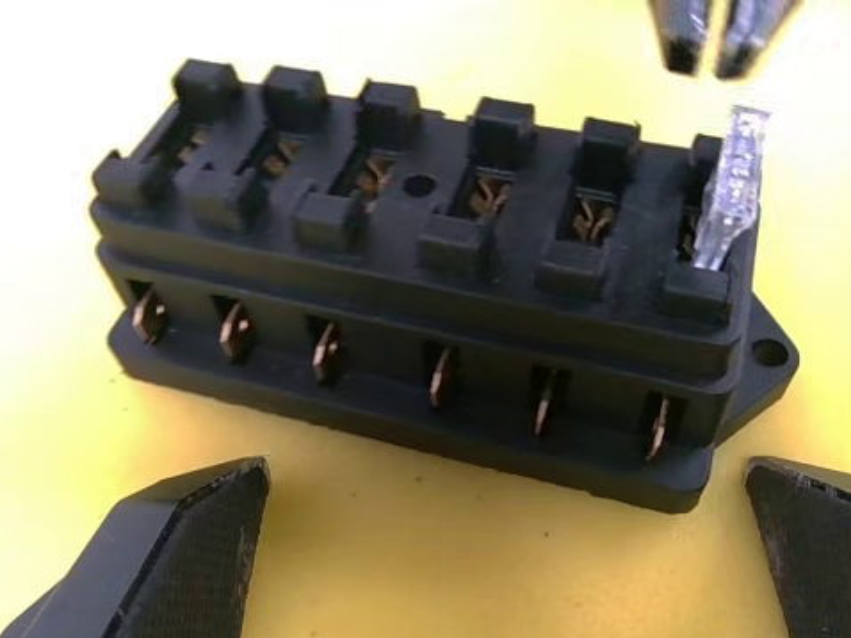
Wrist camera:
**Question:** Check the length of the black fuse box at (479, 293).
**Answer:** Approximately 10.0 cm

